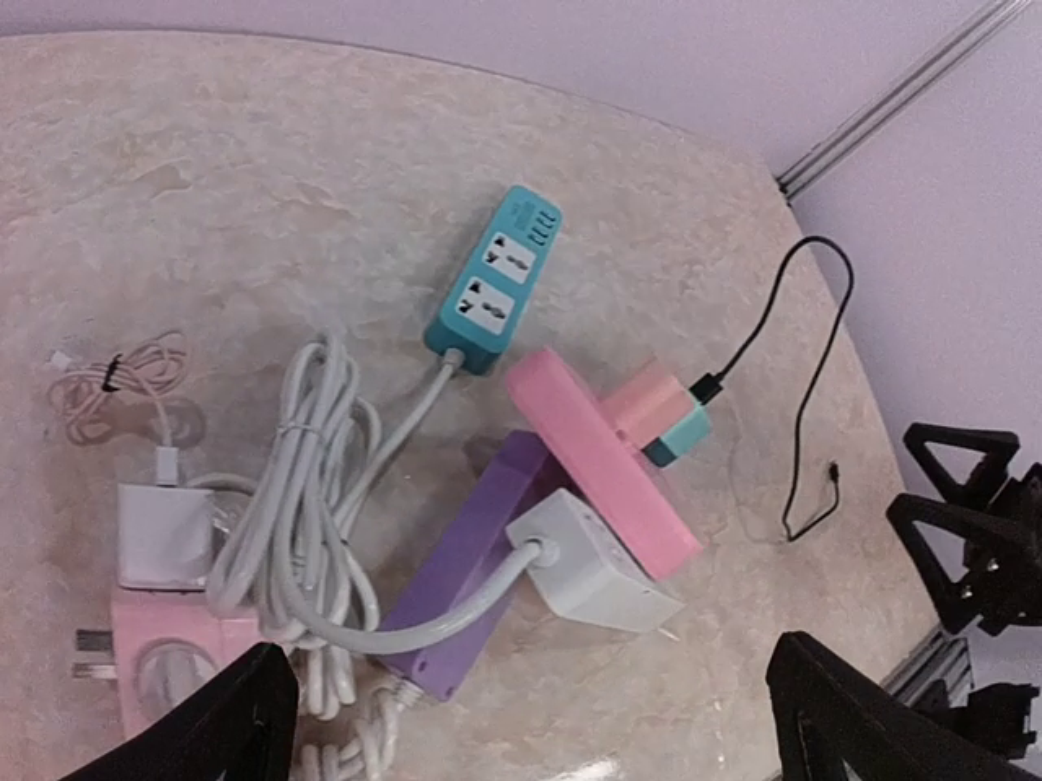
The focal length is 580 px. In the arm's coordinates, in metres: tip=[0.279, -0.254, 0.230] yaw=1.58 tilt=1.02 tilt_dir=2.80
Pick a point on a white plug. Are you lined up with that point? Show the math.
White plug: at (165, 521)
Spot straight below the gripper: (340, 662)
Offset right in the image ≈ -0.082 m
Offset up in the image ≈ 0.046 m
Image right, in the arm's axes = (cos(yaw), sin(yaw)) = (cos(1.58), sin(1.58)) = (-0.009, 1.000)
Image up, in the arm's axes = (-sin(yaw), cos(yaw)) = (-1.000, -0.009)
Move = offset right * image right + offset up * image up = -0.082 * (-0.009, 1.000) + 0.046 * (-1.000, -0.009) = (-0.045, -0.082) m
Target = tip + move = (0.279, -0.254) + (-0.045, -0.082) = (0.234, -0.336) m
Length of the move = sqrt((-0.045)^2 + (-0.082)^2) = 0.094 m
Lined up (within 0.02 m)? 0.094 >= 0.02, so no
